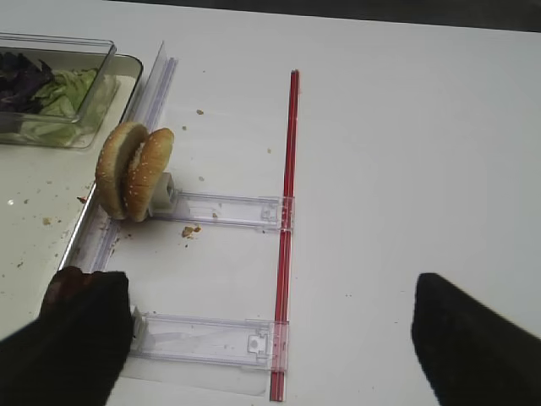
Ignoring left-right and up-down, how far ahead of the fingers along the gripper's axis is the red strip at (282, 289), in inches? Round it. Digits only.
8

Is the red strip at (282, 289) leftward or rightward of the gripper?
right

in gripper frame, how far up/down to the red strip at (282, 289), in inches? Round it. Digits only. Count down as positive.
6

